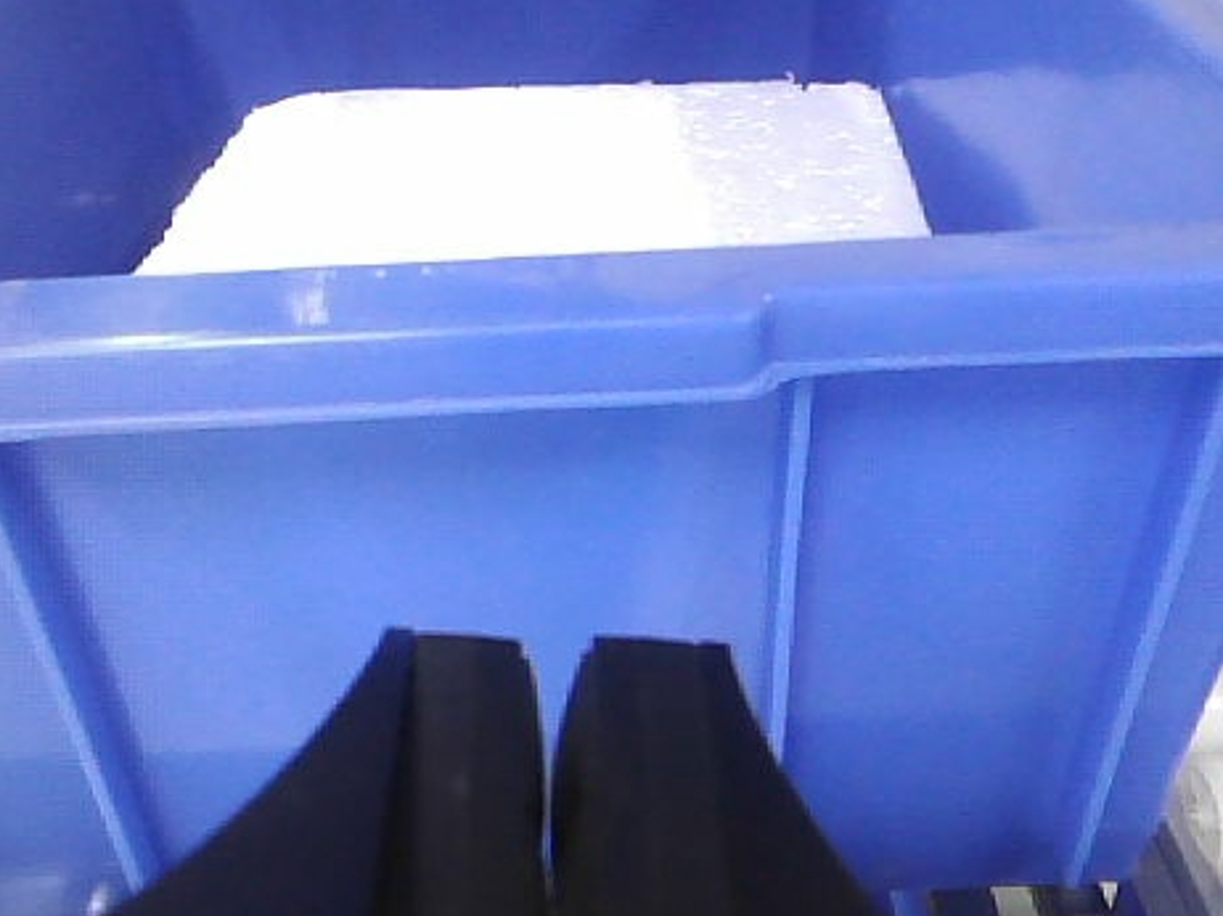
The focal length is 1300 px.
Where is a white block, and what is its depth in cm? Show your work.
Location: (467, 173)
Edge pixels: (196, 185), (902, 154)
Size in pixels = √((902 - 196)² + (185 - 154)²) = 707 px
Actual size ≈ 24.9 cm
Depth = focal length × actual size / size in pixels = 1300 × 24.9 / 707 = 45.8 cm
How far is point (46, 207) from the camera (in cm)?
43.9
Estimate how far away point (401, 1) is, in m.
0.61
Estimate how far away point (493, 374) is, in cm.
18.3
